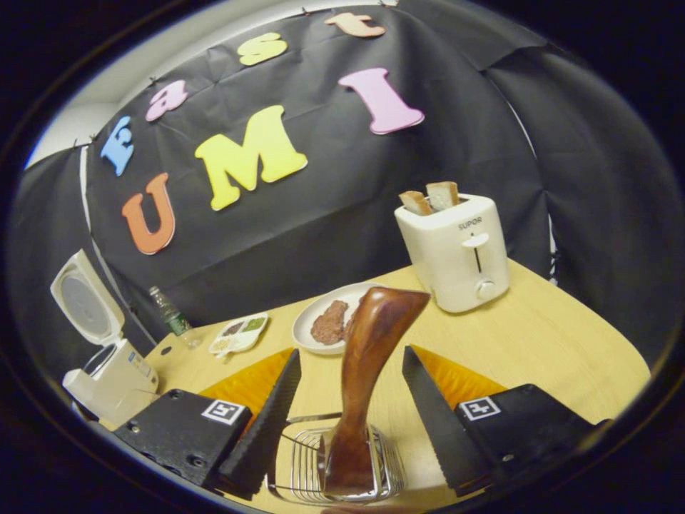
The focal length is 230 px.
(1) Is there a small divided dish in view? Yes or no?
Solution: yes
(2) At which pixel can you see the white toaster, and how far away, in inches?
Solution: <457, 250>, 10 inches
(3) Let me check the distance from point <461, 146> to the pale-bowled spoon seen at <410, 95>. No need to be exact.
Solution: not in this picture
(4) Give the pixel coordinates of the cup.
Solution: cup not visible
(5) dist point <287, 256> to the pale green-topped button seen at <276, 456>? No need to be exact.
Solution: not visible
